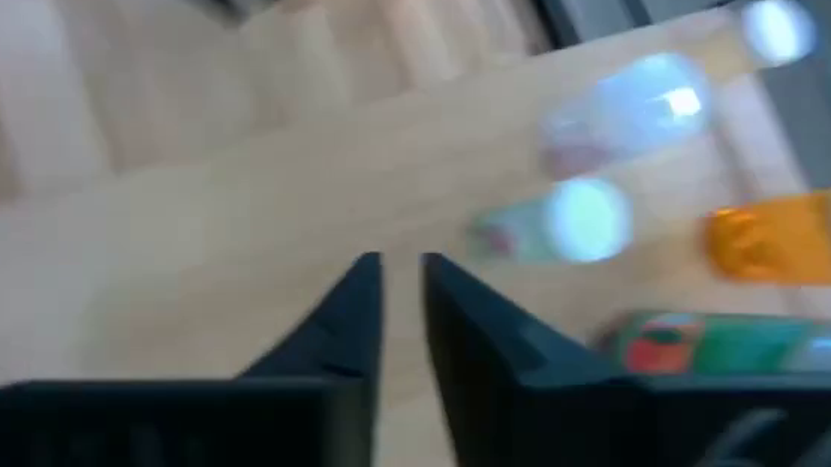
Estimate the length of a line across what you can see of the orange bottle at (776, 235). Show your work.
Actual size ≈ 3.6 cm
Opposite edges: (776, 199), (776, 282)
Size in pixels = 282 - 199 = 83 px
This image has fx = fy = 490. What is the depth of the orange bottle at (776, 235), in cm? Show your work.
Depth = focal length * actual size / size in pixels = 490 * 3.6 / 83 = 21.3 cm
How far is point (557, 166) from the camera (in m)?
0.227
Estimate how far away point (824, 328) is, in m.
0.138
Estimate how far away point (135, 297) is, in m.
0.182
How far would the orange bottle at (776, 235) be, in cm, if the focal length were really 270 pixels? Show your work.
Depth = focal length * actual size / size in pixels = 270 * 3.6 / 83 = 11.7 cm
